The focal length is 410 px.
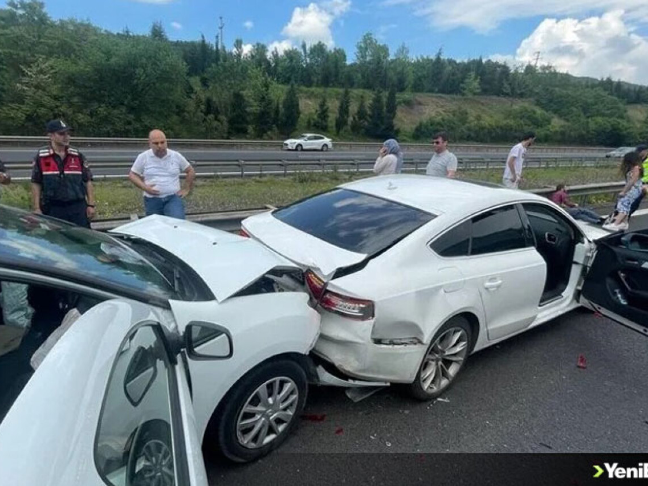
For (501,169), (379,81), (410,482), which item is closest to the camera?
(410,482)

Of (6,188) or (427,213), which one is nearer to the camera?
(427,213)

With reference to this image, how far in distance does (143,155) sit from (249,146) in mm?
28009

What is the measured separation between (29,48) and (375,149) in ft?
96.3

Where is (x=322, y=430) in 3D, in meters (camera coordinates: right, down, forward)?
(-0.01, 1.22, 2.64)

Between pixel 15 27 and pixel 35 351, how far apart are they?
150 ft

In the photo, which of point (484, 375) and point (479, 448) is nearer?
point (479, 448)

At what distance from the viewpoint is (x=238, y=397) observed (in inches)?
87.5

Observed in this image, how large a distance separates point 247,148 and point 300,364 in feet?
101

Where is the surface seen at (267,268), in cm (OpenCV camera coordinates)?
(-34, 16, 250)

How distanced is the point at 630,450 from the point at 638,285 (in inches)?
59.0

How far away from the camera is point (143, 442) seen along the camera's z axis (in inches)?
48.2

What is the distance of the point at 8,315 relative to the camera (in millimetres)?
1809

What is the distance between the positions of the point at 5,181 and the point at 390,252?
420 cm

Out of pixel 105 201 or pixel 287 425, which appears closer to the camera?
pixel 287 425

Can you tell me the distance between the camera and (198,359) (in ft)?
6.45

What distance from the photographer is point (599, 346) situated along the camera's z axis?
3752 millimetres

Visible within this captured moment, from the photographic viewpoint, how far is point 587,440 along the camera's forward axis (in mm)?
2612

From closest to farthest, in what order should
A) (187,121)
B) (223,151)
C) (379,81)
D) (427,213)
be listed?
(427,213) → (223,151) → (187,121) → (379,81)

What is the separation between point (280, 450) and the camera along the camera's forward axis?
2.48m

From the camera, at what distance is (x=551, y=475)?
238cm

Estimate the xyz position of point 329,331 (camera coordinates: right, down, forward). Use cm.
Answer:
(3, 57, 259)

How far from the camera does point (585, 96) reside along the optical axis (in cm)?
7734
